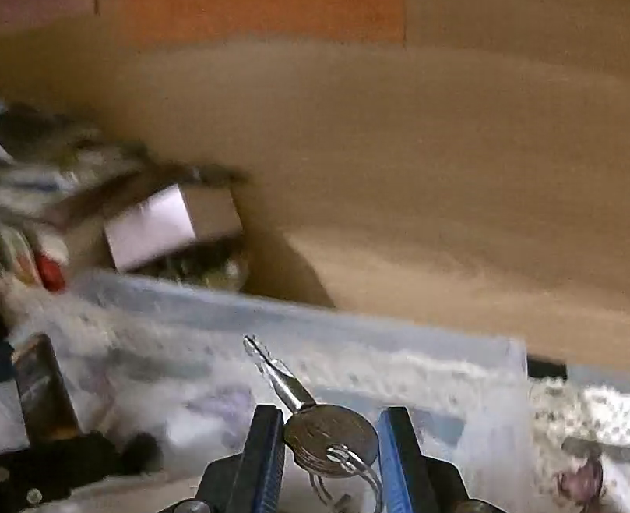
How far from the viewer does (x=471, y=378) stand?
27.9cm

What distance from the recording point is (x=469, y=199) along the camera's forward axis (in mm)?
306

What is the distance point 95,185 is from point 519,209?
280 millimetres

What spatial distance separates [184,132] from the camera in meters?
0.349

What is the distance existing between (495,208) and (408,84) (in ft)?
0.323

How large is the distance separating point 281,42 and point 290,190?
0.349 ft

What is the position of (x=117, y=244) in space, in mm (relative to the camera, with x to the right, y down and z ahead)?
(-136, -11, 315)

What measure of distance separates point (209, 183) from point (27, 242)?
0.445 ft

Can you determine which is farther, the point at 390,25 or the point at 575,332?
the point at 575,332

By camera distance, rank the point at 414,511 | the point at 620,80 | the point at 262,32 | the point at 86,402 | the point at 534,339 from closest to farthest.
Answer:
the point at 414,511 < the point at 620,80 < the point at 86,402 < the point at 262,32 < the point at 534,339

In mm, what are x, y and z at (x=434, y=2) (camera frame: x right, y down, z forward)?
(70, -154, 254)

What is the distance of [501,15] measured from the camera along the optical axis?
0.803 ft

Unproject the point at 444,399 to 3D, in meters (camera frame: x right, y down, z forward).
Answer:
(0.078, 0.085, 0.274)

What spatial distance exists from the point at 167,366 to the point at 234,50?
0.716 ft

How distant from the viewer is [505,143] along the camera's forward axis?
11.07 inches

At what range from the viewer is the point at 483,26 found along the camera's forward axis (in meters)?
0.252

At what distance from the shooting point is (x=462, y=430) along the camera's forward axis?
0.843 ft

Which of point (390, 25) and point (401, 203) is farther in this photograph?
point (401, 203)

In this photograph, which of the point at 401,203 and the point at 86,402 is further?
the point at 401,203

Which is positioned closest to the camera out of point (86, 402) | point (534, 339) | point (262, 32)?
point (86, 402)

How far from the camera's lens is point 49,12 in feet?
1.079

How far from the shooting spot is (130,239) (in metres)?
0.311

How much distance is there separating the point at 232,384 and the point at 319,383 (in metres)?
0.055
